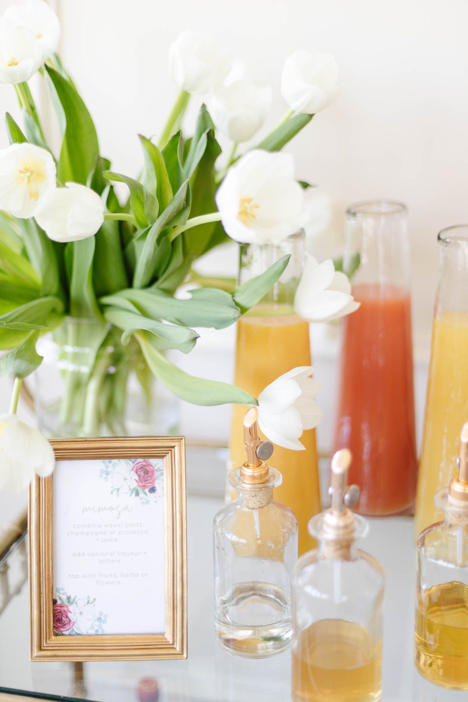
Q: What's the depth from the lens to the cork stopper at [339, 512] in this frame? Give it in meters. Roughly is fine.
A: 0.75 meters
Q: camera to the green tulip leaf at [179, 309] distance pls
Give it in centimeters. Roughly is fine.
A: 89 centimeters
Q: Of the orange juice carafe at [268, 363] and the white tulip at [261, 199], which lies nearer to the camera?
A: The white tulip
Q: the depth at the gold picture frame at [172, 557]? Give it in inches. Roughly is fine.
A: 33 inches
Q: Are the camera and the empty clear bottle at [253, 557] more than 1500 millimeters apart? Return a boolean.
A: False
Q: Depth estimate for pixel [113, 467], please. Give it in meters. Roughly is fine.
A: 0.85 meters
